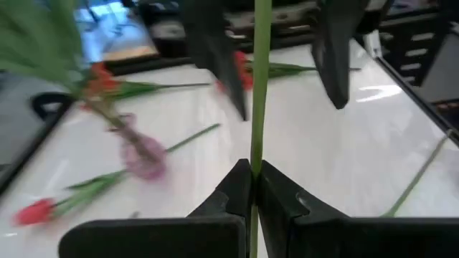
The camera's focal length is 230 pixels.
Question: What does the red tulip located at (36,214) measure across?
Answer: Around 1.0 inches.

Question: Please report the distance between the lens and the purple vase.
Answer: Around 13.4 inches.

